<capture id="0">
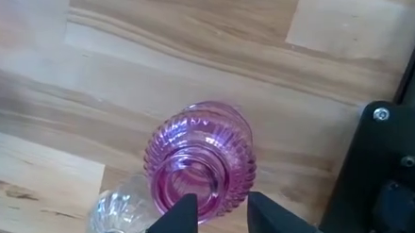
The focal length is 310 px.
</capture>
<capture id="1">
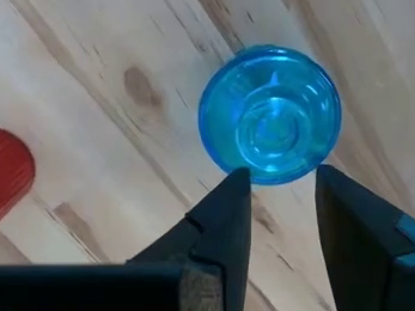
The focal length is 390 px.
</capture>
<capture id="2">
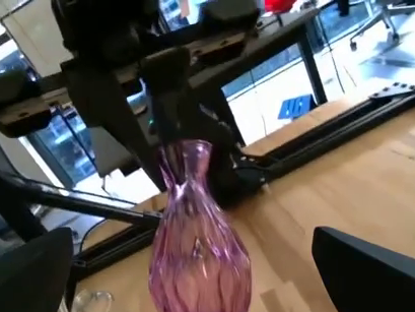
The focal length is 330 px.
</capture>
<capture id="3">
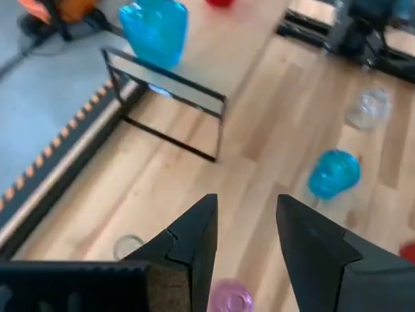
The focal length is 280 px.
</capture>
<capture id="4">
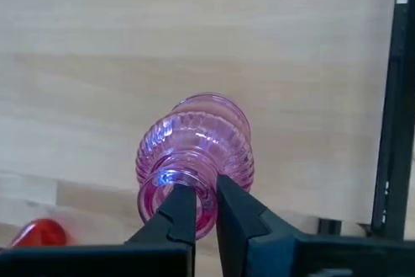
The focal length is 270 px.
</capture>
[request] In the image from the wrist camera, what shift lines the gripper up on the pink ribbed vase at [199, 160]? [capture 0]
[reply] 0.9 centimeters left / 0.6 centimeters up.
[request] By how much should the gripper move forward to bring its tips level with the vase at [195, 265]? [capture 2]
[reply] 4.9 centimeters.
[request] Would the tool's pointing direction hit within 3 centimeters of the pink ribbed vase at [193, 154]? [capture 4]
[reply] Yes.
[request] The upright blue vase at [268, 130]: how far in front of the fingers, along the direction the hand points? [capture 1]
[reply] 6.4 centimeters.
